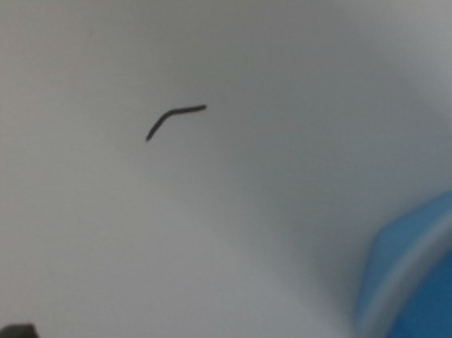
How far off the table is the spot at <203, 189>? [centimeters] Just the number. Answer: 0.0
